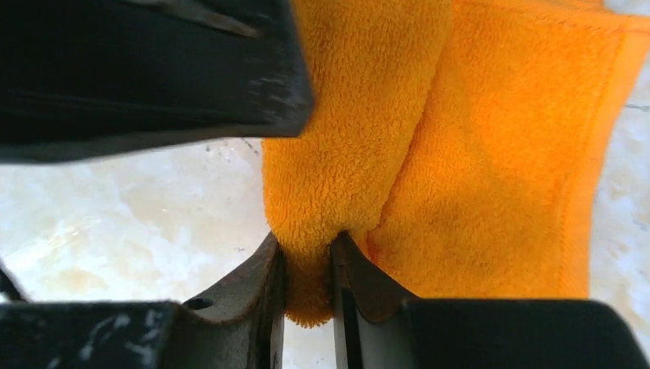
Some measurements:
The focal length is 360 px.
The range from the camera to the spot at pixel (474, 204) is 149 mm.
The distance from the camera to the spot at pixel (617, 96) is 139 mm.
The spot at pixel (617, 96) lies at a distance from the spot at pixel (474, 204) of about 67 mm.
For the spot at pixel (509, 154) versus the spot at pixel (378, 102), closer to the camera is the spot at pixel (378, 102).
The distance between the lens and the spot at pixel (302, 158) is 124 mm.
